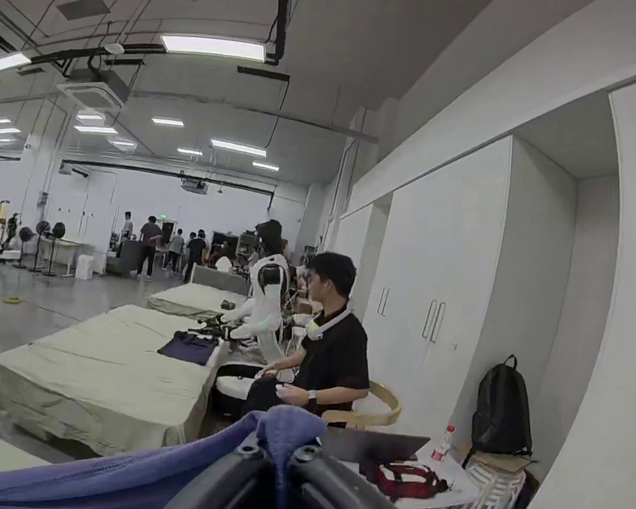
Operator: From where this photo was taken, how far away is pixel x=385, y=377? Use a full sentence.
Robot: In camera coordinates, pixel x=385, y=377 has a depth of 7.3 ft.
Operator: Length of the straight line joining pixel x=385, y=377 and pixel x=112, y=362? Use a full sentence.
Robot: The real-world distance between pixel x=385, y=377 and pixel x=112, y=362 is approximately 6.5 ft.
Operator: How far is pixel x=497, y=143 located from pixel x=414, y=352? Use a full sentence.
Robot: Going straight from pixel x=497, y=143 to pixel x=414, y=352 covers 4.8 ft.
